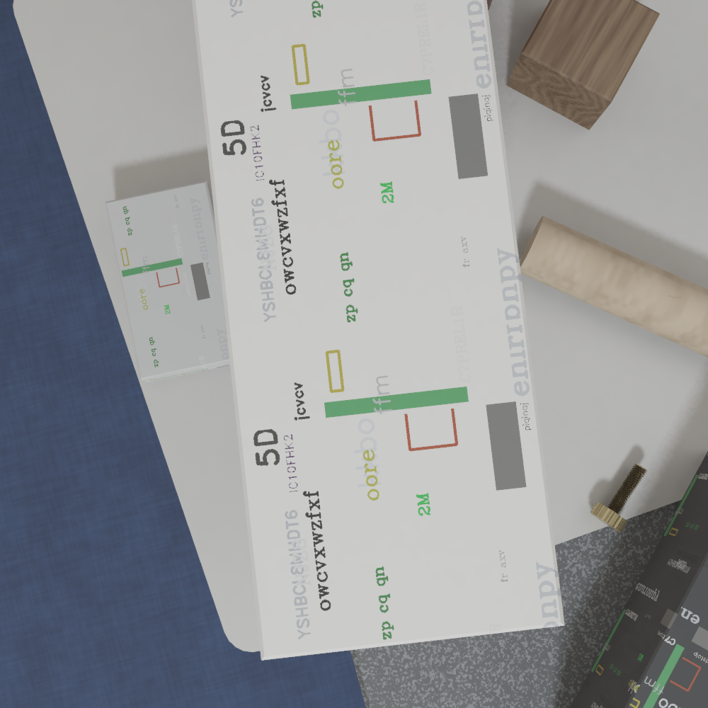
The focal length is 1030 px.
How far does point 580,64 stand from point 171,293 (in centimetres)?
18.1

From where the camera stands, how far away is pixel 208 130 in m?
0.209

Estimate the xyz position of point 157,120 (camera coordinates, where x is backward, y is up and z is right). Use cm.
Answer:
(-43.4, 9.8, -8.2)

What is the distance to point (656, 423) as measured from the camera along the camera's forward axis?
42.5 centimetres

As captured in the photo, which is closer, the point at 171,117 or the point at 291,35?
the point at 291,35

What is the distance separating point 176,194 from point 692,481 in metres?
0.239

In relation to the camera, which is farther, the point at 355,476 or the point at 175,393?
the point at 175,393

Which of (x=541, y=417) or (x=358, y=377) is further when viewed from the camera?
(x=541, y=417)

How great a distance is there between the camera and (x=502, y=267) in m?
0.207

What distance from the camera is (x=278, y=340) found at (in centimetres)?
20.6

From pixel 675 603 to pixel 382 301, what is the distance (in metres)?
0.221

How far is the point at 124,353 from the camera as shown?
1.263m

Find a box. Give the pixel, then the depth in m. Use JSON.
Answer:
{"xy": [374, 323], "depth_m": 0.206}

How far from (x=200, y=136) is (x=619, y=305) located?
186mm

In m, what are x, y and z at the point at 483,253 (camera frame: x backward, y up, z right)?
(-0.207, 0.020, 0.026)

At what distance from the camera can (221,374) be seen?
42.7 centimetres

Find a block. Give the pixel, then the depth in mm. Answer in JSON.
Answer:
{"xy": [581, 55], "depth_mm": 395}

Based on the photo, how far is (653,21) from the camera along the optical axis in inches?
15.58

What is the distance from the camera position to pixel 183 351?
407 mm
